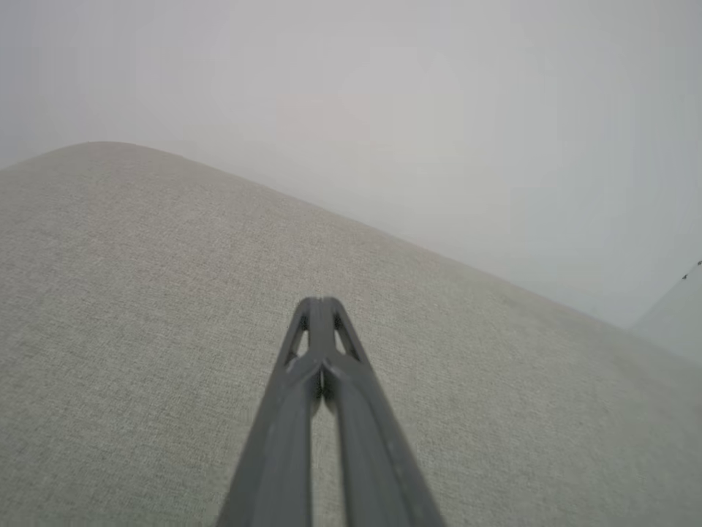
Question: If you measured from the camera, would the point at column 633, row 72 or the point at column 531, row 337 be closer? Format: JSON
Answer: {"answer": "point at column 531, row 337"}

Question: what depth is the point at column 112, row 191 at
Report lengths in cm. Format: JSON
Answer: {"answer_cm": 33.6}

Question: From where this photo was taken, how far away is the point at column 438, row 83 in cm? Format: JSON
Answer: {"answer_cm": 55.6}

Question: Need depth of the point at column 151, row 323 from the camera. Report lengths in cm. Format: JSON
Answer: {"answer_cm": 22.4}

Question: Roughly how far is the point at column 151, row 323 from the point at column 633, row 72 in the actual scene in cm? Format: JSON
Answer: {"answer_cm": 72.0}

